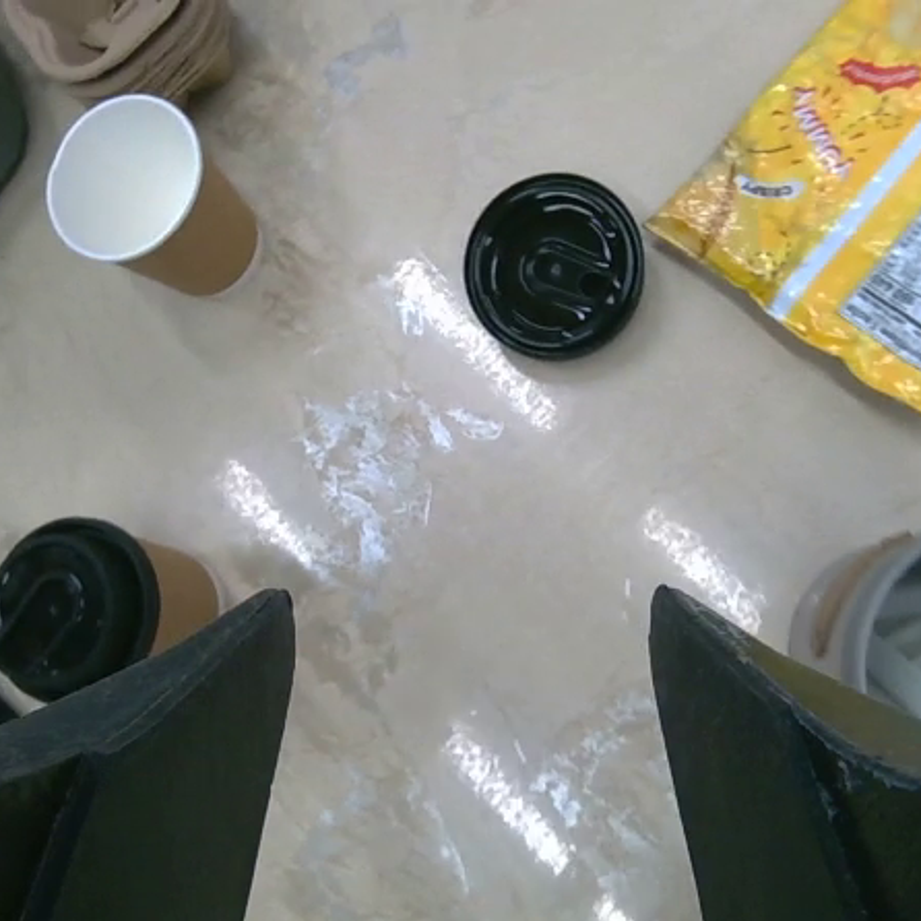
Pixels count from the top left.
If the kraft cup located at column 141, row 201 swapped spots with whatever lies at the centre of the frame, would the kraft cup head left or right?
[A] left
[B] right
[B] right
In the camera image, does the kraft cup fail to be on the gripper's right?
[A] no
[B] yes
[B] yes
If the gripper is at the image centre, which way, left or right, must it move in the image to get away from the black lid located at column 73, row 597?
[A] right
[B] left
[A] right
